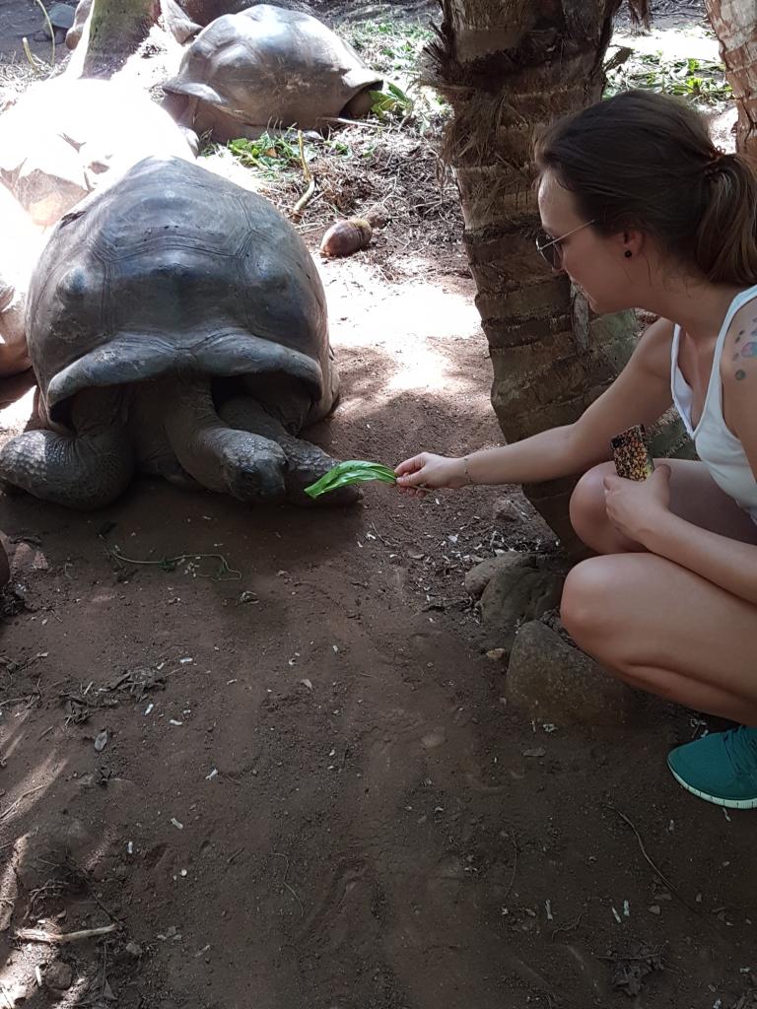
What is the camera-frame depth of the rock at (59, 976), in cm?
174.8
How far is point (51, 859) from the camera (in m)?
1.960
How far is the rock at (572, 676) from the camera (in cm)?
218.0
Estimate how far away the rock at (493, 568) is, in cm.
276.2
